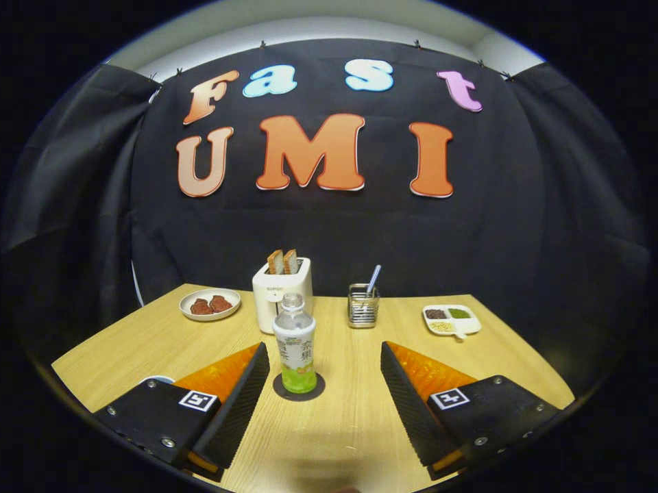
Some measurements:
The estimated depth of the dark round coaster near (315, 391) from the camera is 30.2 centimetres.
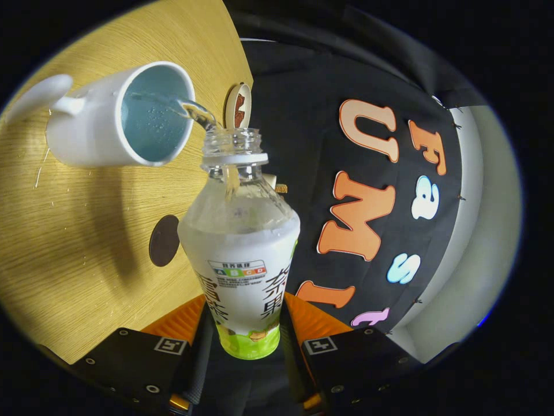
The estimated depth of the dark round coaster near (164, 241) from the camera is 30.2 centimetres.
